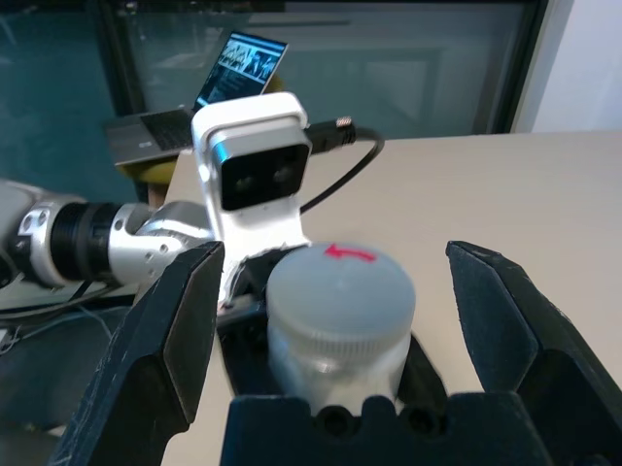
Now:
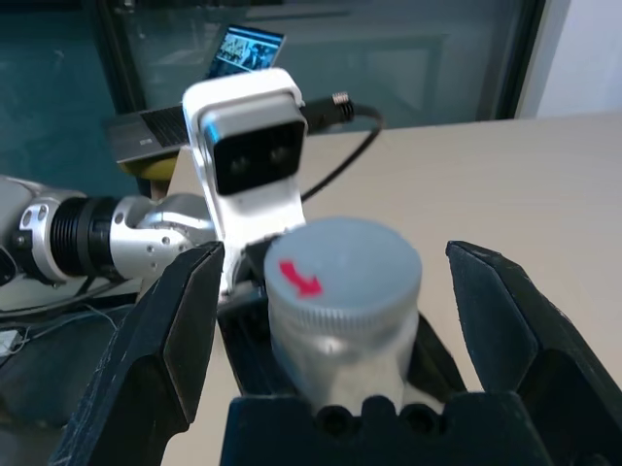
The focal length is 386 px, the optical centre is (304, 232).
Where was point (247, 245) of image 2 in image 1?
[246, 258]
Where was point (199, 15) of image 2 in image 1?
[201, 19]
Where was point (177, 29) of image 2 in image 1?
[179, 33]
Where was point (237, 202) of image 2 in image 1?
[239, 215]
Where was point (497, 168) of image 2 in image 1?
[493, 182]
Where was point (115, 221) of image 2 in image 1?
[114, 228]
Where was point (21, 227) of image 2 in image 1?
[21, 232]
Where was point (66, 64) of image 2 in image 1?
[66, 64]
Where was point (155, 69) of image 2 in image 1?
[155, 71]
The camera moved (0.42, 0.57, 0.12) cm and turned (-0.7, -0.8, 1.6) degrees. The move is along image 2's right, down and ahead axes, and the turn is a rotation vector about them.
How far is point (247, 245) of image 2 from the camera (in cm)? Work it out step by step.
In image 1: (246, 258)
Lens distortion: small
Without the rotation = (246, 258) rotated by (0.7, 0.8, -1.6) degrees = (252, 255)
Parallax in y = 255 − 245 = 10 px
Pixels from centre = 255 − 232 = 23 px
Depth = (focal length × move down − pixels from centre × move ahead) ÷ parallax = (386 × 0.57 − 23 × 0.12) ÷ 10 = (220.02 − 2.76) ÷ 10 = 217.26 ÷ 10 = 21.7 cm
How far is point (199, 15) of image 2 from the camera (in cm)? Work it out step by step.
In image 1: (201, 19)
Lens distortion: small
Without the rotation = (201, 19) rotated by (0.7, 0.8, -1.6) degrees = (200, 17)
Parallax in y = 17 − 15 = 2 px, too small to triangulate
Depth ≈ 114.3 cm
